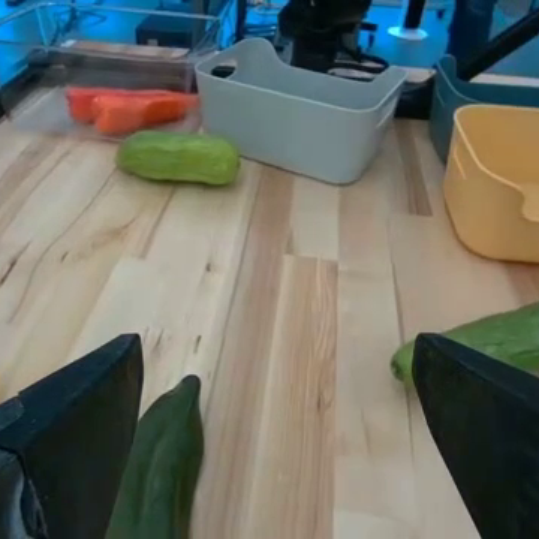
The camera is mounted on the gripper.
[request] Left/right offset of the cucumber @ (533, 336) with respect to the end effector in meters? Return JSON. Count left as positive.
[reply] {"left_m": -0.173}
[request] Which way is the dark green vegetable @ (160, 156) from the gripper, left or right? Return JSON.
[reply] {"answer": "left"}
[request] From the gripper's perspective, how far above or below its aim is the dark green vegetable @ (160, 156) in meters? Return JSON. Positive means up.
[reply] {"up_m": 0.004}
